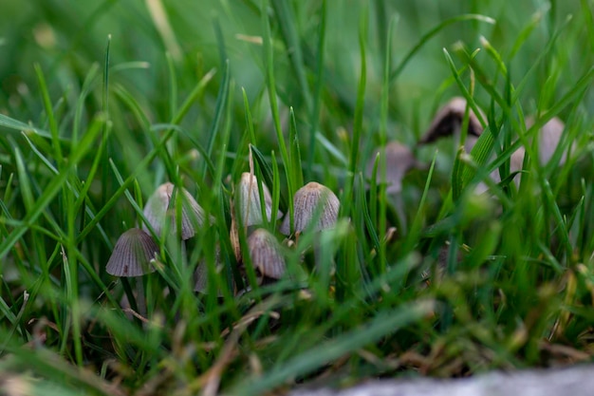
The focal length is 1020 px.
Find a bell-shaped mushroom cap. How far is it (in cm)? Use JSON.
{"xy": [168, 211], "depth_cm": 21.7}
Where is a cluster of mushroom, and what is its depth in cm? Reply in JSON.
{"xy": [195, 216], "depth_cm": 22.7}
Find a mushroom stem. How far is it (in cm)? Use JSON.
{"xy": [140, 298], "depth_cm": 22.7}
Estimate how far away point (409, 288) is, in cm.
21.0
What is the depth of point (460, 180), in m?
0.23
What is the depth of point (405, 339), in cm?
20.3
